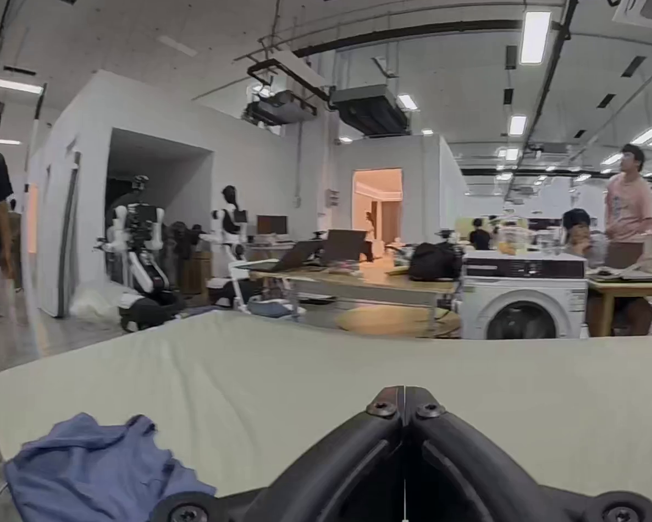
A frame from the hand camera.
Relative to the camera, the surface at (210, 155) sits at a depth of 5.0 meters.
The surface at (238, 439) appears at a camera distance of 0.5 meters.
The surface at (363, 100) lies at roughly 5.0 meters from the camera.
